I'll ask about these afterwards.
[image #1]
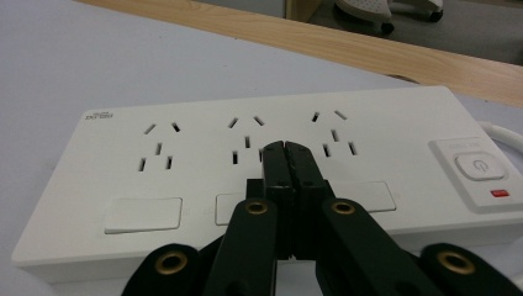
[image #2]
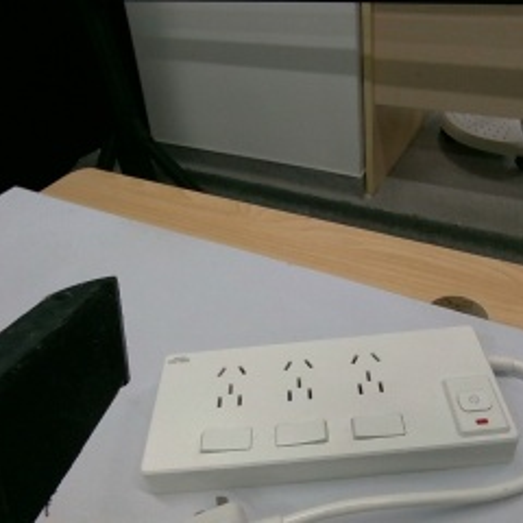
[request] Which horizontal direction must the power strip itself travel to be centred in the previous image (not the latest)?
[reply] right
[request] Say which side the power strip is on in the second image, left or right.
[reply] right
